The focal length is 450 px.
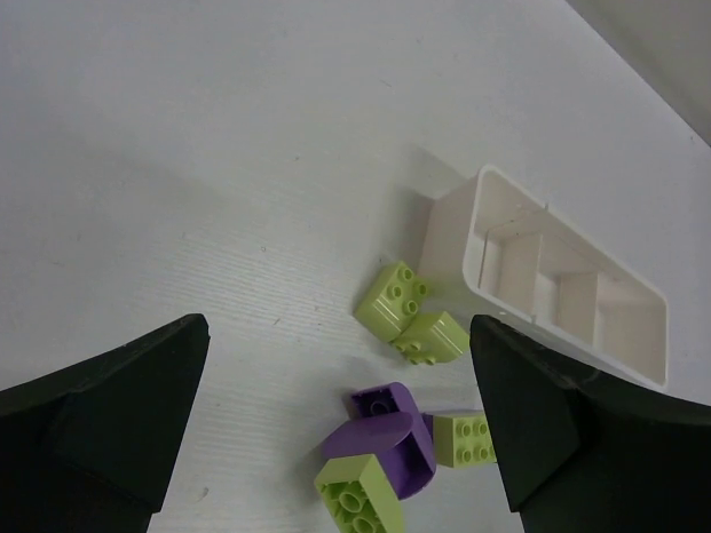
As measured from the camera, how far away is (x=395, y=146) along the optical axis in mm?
355

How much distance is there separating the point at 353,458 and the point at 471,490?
0.486ft

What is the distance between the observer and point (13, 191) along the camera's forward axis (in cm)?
21.5

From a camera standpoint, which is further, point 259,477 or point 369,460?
point 259,477

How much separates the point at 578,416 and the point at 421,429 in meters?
0.193

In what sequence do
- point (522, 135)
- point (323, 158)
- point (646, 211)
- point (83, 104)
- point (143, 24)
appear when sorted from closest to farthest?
point (83, 104)
point (143, 24)
point (323, 158)
point (522, 135)
point (646, 211)

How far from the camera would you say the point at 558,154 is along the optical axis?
484 mm

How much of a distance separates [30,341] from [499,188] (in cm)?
30.6

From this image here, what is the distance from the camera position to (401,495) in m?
0.240

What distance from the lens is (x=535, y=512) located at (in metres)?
0.098

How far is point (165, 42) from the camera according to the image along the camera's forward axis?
0.881ft

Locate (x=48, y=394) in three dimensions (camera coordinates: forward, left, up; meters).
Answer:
(0.081, 0.056, -0.023)

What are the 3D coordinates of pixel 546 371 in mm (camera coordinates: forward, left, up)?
(94, -41, -22)

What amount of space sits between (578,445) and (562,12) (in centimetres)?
61.9

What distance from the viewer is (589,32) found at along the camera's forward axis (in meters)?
0.576

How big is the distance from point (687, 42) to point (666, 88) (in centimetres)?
7.8

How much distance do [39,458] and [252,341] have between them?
195 mm

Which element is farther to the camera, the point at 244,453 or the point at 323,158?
the point at 323,158

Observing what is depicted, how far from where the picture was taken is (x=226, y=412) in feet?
0.820

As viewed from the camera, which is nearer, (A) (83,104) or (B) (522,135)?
(A) (83,104)

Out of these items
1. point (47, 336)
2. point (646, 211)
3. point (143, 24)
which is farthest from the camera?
point (646, 211)

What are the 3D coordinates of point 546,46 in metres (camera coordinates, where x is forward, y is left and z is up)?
(0.509, -0.219, 0.252)

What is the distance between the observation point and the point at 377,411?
0.282m
